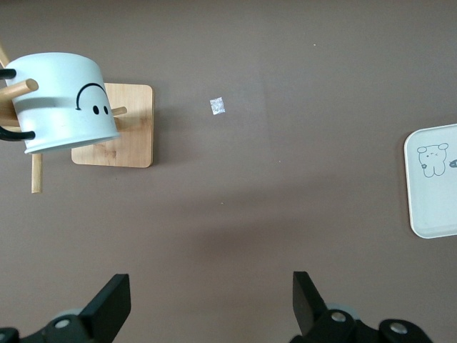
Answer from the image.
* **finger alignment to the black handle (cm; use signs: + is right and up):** (-19, 9)
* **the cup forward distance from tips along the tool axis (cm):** 11
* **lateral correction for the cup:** left
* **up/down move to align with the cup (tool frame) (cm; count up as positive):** 11
